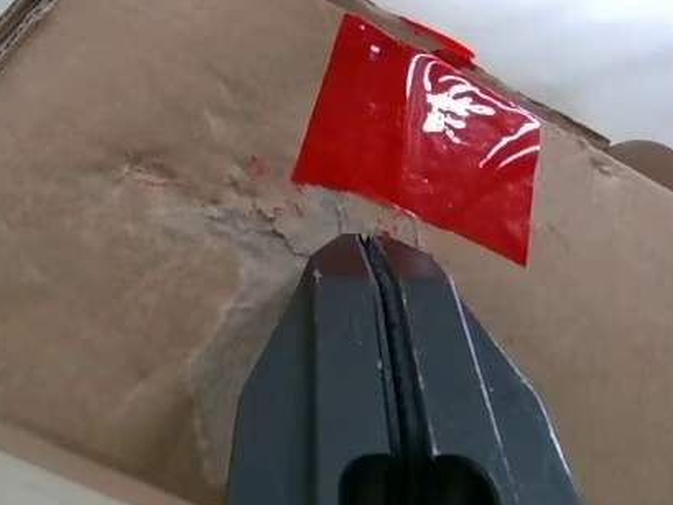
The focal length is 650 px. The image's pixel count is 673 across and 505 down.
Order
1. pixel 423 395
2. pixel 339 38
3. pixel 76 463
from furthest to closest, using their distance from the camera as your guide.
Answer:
pixel 339 38 > pixel 76 463 > pixel 423 395

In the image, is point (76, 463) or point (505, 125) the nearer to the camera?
point (76, 463)

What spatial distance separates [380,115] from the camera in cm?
11.6

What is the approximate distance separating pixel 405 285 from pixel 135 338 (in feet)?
0.123

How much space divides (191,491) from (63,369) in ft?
0.075

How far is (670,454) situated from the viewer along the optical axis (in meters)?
0.112

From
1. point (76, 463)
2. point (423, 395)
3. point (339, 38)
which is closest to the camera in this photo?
point (423, 395)

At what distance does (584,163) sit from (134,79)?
0.282 feet

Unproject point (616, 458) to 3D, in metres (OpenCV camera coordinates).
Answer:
(0.045, 0.033, 0.108)

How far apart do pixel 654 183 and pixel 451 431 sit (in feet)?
0.315

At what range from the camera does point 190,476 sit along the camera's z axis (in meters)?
0.085

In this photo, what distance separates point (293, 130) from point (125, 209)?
3.2 centimetres

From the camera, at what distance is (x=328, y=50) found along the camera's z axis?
4.60 inches

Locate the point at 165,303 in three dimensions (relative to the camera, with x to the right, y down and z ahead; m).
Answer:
(-0.024, 0.007, 0.092)

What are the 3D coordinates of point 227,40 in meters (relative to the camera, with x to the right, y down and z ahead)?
(-0.019, -0.037, 0.111)

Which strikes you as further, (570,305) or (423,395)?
(570,305)

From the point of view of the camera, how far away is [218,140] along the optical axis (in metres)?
0.104

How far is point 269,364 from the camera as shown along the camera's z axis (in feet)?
0.233

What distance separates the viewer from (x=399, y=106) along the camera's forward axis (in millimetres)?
118

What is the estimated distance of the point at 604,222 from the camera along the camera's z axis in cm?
12.4

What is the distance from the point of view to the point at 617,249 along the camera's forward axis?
12.3 cm

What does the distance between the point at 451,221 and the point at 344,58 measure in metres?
0.036

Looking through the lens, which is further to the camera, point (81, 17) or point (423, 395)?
point (81, 17)
